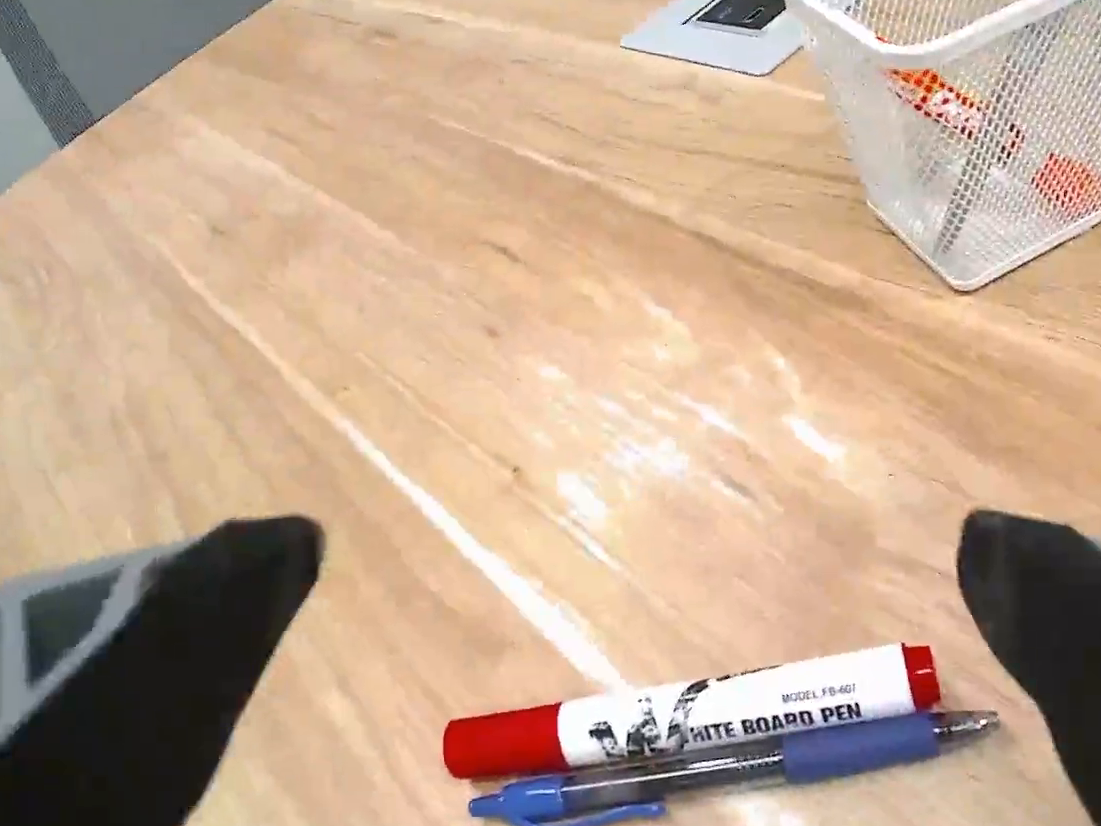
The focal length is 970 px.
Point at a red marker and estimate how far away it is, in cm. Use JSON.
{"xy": [887, 682], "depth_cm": 23.6}
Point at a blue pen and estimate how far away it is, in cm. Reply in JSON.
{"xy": [549, 806], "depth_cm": 24.7}
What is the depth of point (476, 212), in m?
0.495
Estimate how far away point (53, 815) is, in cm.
6.6
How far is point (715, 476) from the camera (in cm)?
32.3
